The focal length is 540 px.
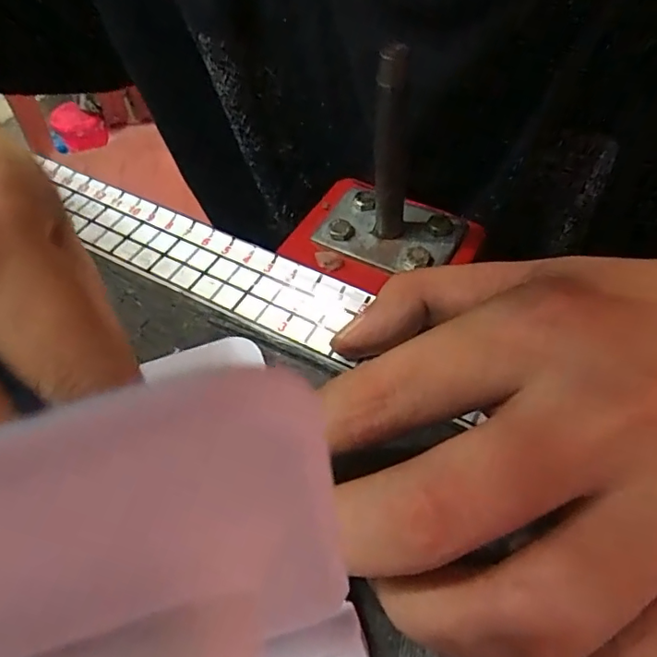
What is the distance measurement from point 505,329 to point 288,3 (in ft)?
0.563

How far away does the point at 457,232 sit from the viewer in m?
0.231

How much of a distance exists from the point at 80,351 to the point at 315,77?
17.0 centimetres

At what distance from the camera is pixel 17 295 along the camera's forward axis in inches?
3.94

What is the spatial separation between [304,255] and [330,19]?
0.093 metres

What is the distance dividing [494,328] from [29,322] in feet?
0.304

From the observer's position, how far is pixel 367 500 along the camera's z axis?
10.1 centimetres

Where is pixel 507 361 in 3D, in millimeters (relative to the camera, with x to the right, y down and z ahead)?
(37, 7, 111)

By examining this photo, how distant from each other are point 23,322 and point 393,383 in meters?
0.074

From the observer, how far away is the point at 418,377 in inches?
4.46

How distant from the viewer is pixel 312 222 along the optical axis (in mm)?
243

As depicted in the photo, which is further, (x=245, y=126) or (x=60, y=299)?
(x=245, y=126)

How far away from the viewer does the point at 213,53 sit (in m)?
0.233

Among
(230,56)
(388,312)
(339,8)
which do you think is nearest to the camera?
(388,312)

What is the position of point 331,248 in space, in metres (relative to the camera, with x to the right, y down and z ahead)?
(0.001, -0.034, 0.229)

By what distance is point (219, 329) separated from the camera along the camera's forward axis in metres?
0.184

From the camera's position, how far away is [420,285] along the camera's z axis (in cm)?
16.2

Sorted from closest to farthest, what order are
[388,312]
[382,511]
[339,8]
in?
[382,511], [388,312], [339,8]

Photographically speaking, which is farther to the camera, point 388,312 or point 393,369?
point 388,312

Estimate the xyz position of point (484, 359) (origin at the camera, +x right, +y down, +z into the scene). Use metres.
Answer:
(0.033, 0.006, 0.112)

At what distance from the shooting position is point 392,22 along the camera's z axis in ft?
0.650

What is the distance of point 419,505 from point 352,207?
6.91 inches

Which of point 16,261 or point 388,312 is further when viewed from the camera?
point 388,312
